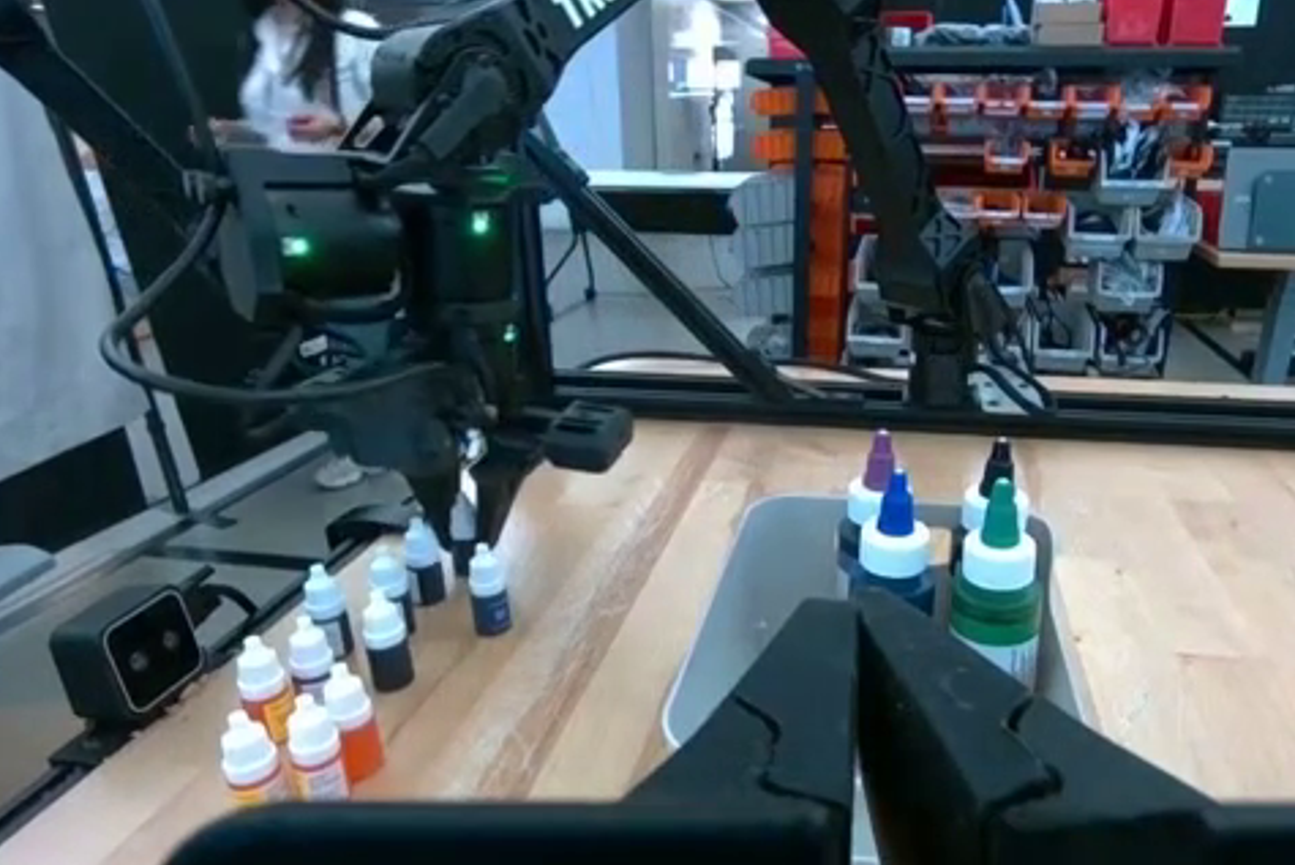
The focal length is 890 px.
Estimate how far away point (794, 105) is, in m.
2.508
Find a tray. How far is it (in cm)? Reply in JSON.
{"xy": [781, 571], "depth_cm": 42.7}
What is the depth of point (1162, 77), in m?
2.048
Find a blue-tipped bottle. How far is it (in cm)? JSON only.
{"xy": [898, 536], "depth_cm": 34.6}
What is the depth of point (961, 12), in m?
2.273
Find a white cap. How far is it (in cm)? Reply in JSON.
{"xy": [344, 691], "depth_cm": 35.0}
